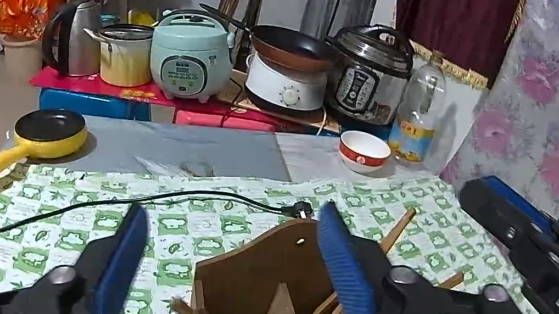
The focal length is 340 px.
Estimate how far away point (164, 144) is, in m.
0.70
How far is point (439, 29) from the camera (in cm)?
83.6
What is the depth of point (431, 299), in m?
0.07
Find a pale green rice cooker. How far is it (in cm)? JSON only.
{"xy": [191, 65], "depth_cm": 79.5}
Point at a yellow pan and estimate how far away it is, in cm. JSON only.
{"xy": [45, 132], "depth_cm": 57.2}
